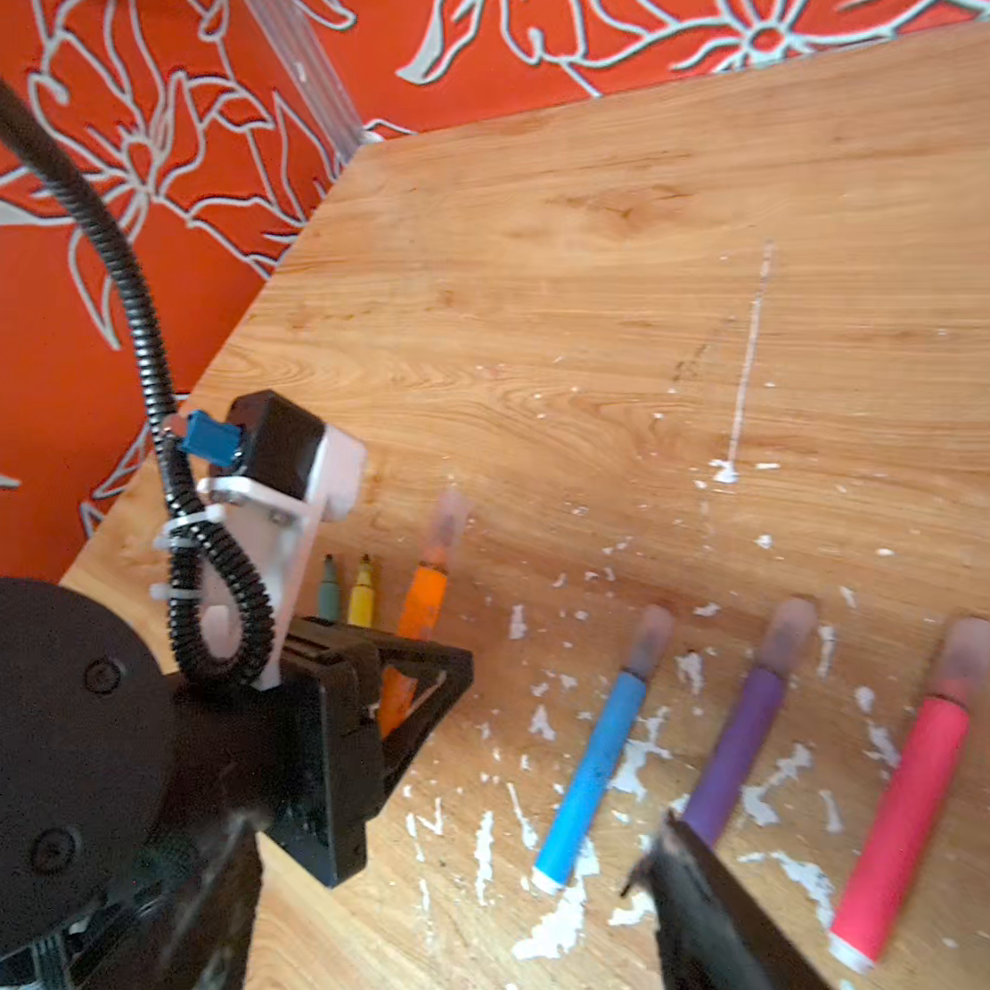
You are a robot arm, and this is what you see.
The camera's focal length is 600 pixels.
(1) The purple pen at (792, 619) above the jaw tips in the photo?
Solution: Yes
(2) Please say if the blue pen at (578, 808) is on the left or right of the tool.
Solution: Right
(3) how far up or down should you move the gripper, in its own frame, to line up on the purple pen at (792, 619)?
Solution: 7.7 centimetres down
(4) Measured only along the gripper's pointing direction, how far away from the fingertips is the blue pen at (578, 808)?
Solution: 12.5 centimetres
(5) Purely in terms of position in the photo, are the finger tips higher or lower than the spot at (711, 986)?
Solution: Higher
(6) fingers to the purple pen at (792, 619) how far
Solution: 23.7 centimetres
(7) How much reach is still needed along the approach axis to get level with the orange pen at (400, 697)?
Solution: 12.8 centimetres
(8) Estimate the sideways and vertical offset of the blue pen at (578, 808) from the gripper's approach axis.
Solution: 5.9 centimetres right, 14.9 centimetres down
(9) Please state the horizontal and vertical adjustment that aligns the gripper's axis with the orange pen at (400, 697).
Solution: 2.0 centimetres left, 8.8 centimetres down
